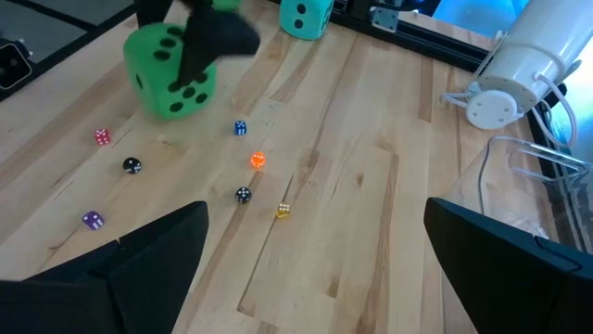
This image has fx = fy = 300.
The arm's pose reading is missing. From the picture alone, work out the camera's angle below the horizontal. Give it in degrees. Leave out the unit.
53
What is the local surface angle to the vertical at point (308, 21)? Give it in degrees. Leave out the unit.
1
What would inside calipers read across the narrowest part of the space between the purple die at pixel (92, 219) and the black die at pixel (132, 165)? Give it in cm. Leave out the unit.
5.5
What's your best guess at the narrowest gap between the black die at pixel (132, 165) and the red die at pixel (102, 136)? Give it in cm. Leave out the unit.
4.2
